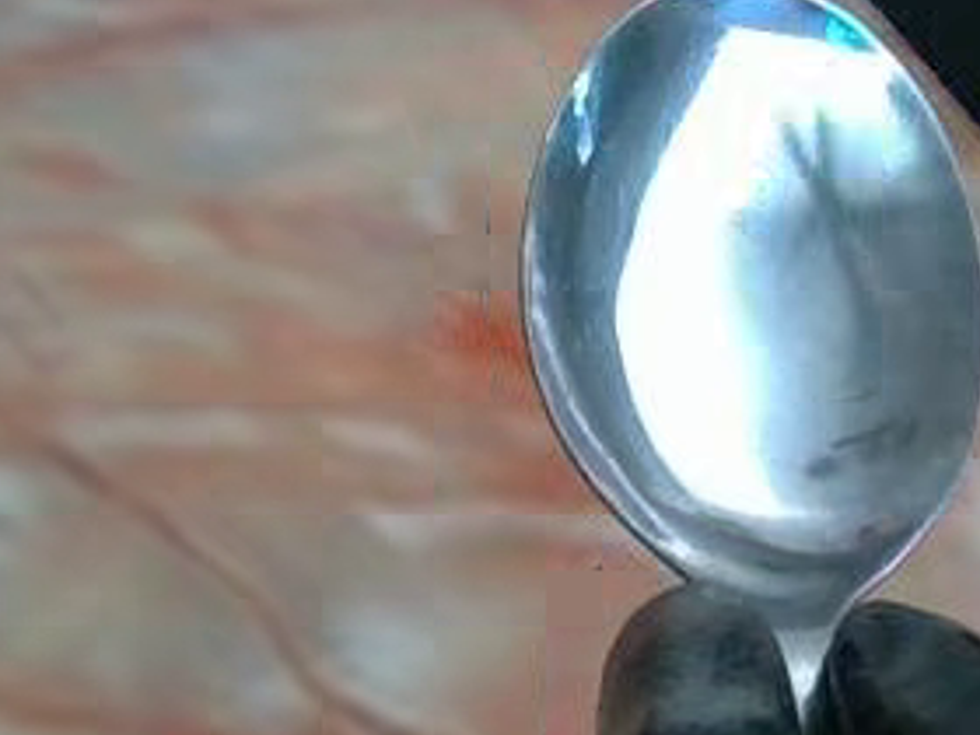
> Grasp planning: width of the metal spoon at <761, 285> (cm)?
Close to 4.5cm.
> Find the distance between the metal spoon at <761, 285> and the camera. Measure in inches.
Roughly 4.6in.
